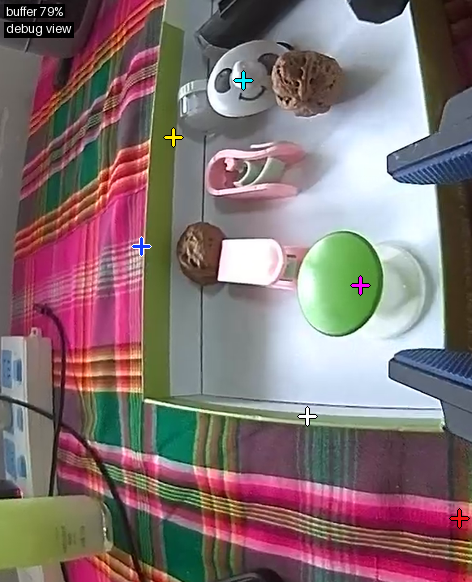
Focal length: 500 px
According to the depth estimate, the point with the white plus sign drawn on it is 165 mm from the camera.
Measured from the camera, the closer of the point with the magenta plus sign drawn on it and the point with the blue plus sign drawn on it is the point with the magenta plus sign drawn on it.
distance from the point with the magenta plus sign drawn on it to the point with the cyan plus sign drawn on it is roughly 116 mm
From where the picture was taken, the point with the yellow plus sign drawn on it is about 247 mm away.
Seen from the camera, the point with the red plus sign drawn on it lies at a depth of 146 mm.
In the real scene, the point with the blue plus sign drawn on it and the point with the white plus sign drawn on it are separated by 175 mm, point to point.
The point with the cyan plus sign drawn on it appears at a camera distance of 208 mm.
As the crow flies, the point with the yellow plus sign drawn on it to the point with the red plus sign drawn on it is 216 mm.
